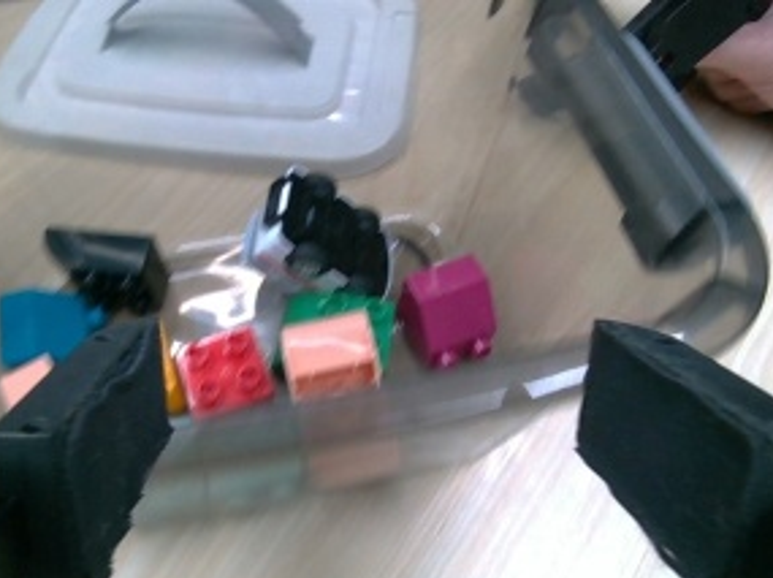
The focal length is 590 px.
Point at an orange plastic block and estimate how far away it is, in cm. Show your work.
Location: (332, 367)
Edge pixels: (286, 366), (376, 346)
Size in pixels = √((376 − 286)² + (366 − 346)²) = 92 px
Real size ≈ 3.4 cm
Distance from the camera = focal length × real size ÷ size in pixels = 590 × 3.4 ÷ 92 = 21.8 cm
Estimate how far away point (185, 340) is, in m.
0.265
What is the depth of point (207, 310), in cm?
27.1
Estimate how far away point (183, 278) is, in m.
0.280
